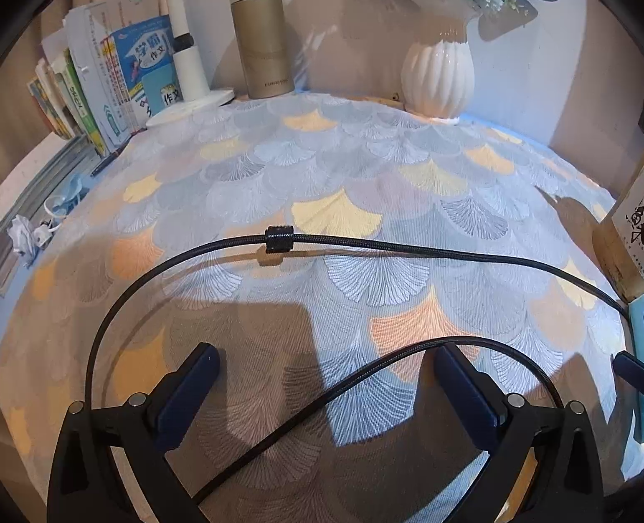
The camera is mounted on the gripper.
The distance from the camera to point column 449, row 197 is 16.4 centimeters.
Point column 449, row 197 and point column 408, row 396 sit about 13.6 centimeters from each other.
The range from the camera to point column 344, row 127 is 22.8 centimeters.
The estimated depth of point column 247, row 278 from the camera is 13.1 centimeters.
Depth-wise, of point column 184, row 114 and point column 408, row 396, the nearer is point column 408, row 396.
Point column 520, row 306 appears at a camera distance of 11.2 centimeters.
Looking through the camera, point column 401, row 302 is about 11.9 centimeters away.
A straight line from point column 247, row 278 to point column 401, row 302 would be 7.9 centimeters long.
